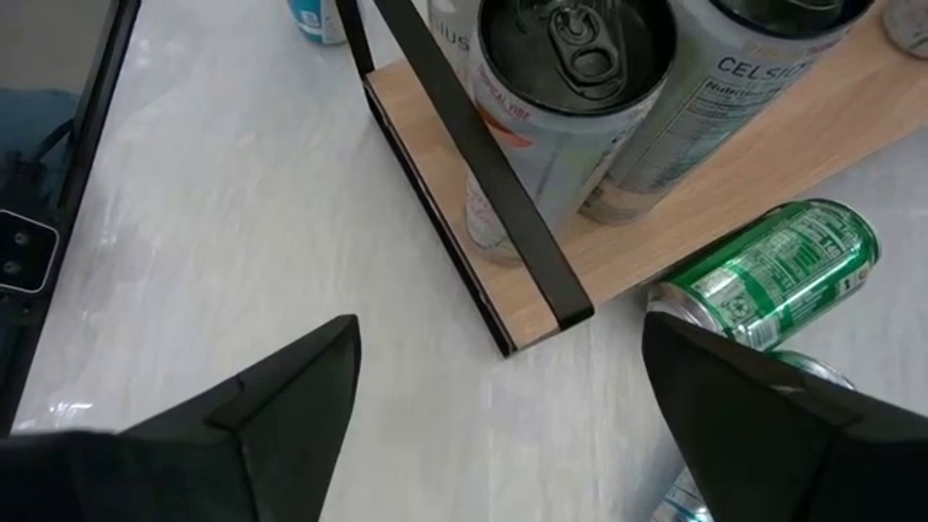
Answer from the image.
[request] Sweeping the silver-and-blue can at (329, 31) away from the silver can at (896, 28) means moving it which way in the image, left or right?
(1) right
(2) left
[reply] (2)
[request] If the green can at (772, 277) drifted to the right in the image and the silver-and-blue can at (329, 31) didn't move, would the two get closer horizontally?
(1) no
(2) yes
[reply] (1)
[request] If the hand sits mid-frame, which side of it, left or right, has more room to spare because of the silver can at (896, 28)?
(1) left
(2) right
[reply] (1)
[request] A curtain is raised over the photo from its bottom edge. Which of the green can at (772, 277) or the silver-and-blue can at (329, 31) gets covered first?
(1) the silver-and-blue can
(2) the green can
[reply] (2)
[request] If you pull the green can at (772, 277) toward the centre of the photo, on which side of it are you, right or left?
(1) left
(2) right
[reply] (1)
